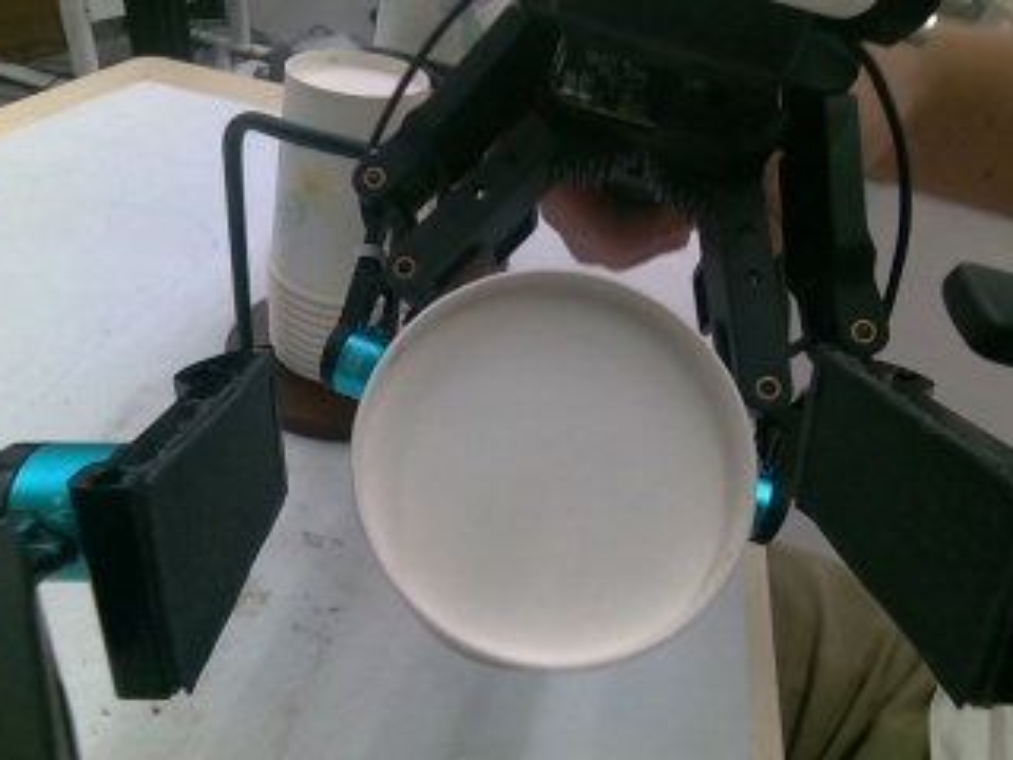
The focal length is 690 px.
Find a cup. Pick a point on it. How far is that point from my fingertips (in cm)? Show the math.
Where the fingertips would meet: at (536, 425), depth ≈ 11.4 cm
Cup: at (555, 460), depth ≈ 9.0 cm
Forward = object depth - fingertip depth = 9.0 - 11.4 = -2.4 cm
Right of the fingertips ≈ 0.0 cm
Down from the fingertips ≈ 0.3 cm
Total distance = sqrt(forward^2 + right^2 + down^2) = sqrt((-2.4)^2 + 0.0^2 + 0.3^2) = 2.4 cm
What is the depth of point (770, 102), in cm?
13.5
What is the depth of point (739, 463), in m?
0.088
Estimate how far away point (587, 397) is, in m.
0.091
